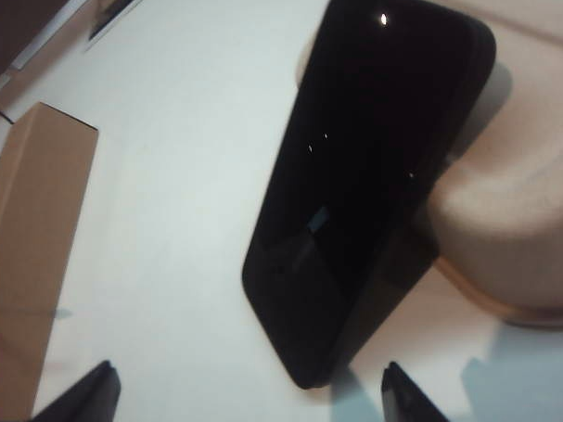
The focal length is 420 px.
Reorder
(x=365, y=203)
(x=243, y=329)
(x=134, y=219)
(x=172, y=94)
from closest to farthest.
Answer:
1. (x=365, y=203)
2. (x=243, y=329)
3. (x=134, y=219)
4. (x=172, y=94)

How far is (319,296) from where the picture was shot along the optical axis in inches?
6.95

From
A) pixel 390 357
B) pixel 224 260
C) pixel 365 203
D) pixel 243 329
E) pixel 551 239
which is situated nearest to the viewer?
pixel 551 239

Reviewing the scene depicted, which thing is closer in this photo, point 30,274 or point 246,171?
point 246,171

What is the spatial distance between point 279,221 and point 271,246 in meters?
0.01

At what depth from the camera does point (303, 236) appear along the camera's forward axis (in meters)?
0.18

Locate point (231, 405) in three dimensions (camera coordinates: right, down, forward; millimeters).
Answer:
(-27, 104, 227)

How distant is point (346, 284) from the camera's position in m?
0.17

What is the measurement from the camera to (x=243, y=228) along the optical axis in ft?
0.89

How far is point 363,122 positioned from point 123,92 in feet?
1.30

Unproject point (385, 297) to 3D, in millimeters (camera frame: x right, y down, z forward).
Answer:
(48, 40, 193)

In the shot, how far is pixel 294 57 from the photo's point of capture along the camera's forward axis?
30.3 cm

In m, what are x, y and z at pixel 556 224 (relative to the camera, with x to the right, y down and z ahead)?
(0.078, 0.004, 0.119)

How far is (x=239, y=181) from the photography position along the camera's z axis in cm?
29.2

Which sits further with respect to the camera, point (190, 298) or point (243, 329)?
point (190, 298)

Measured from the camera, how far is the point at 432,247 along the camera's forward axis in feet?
0.60

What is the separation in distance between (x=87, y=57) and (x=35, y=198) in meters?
0.29

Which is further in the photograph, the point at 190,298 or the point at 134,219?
the point at 134,219

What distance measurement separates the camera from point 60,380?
0.35 m

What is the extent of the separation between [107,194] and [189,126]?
11.9 centimetres

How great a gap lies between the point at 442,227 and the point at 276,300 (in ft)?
0.29

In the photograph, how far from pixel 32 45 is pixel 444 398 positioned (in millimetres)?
908

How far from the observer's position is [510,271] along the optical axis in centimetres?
13.7
